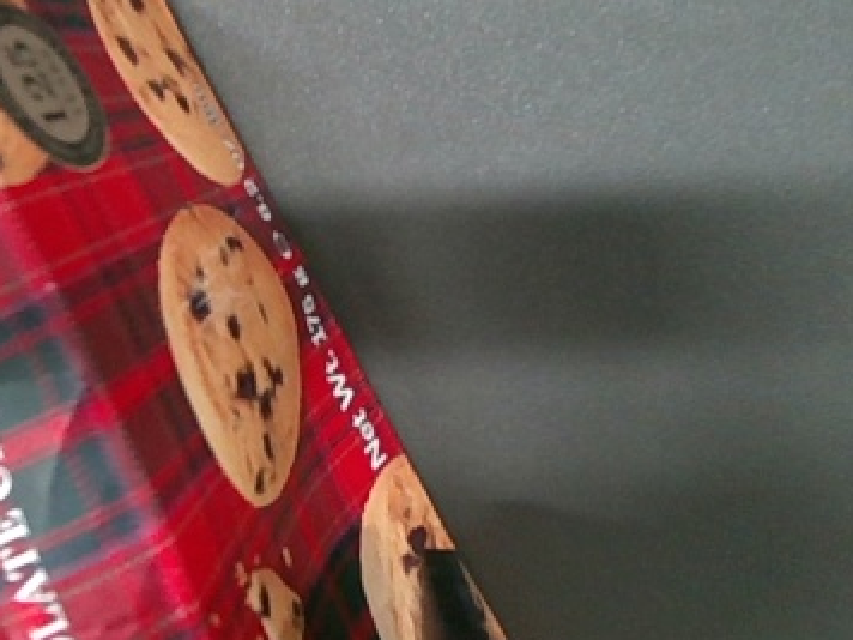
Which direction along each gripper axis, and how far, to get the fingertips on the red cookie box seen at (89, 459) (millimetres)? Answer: 12 mm to the left, 41 mm up, 52 mm back
